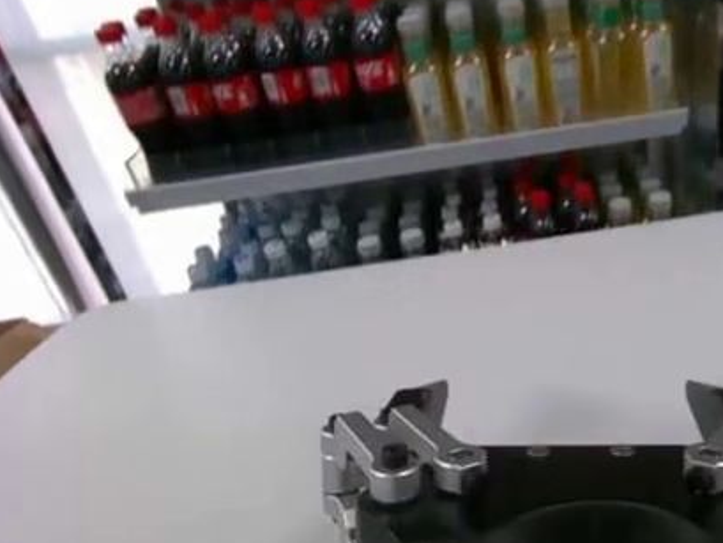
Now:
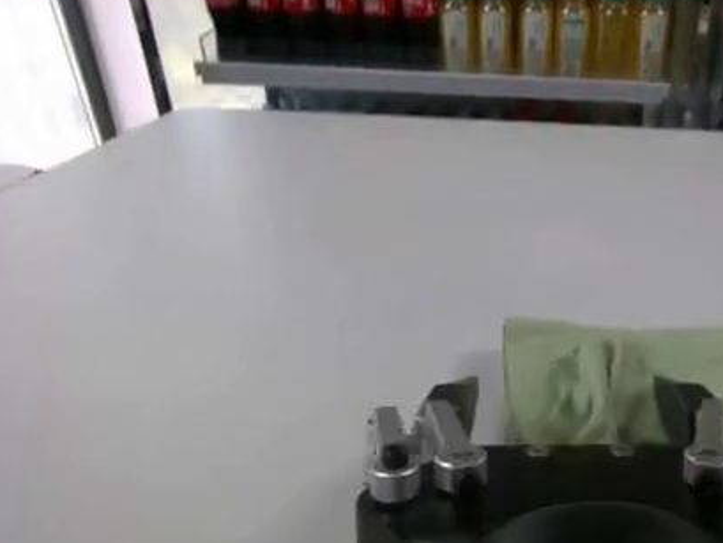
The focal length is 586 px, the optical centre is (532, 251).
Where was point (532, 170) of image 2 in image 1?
[621, 342]
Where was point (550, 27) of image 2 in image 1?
[537, 70]
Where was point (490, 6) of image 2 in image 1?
[462, 59]
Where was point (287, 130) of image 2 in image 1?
[231, 330]
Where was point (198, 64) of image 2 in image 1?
[131, 193]
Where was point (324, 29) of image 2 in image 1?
[271, 124]
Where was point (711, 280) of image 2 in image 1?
out of view
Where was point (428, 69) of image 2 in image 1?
[402, 147]
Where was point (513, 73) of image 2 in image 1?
[502, 132]
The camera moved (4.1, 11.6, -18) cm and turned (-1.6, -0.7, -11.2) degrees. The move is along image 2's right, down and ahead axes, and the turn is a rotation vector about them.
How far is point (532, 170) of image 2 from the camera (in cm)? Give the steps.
In image 1: (621, 342)
Lens distortion: small
Corrected for the turn = (621, 342) rotated by (1.6, 0.7, 11.2) degrees = (610, 342)
Disparity in y = 342 - 170 = 172 px
Pixels from centre = 342 - 251 = 91 px
Depth = (focal length * move down - pixels from centre * move ahead) / disparity = (586 * 11.6 - 91 * (-18)) / 172 = (6797.6 - (-1638)) / 172 = 8435.6 / 172 = 49.0 cm
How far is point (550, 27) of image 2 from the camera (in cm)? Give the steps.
In image 1: (537, 70)
Lens distortion: small
Corrected for the turn = (537, 70) rotated by (1.6, 0.7, 11.2) degrees = (581, 57)
Disparity in x = 581 - 550 = 31 px
Pixels from centre = 581 - 532 = 49 px
Depth = (focal length * move right - pixels from centre * move ahead) / disparity = (586 * 4.1 - 49 * (-18)) / 31 = (2402.6 - (-882)) / 31 = 3284.6 / 31 = 106.0 cm
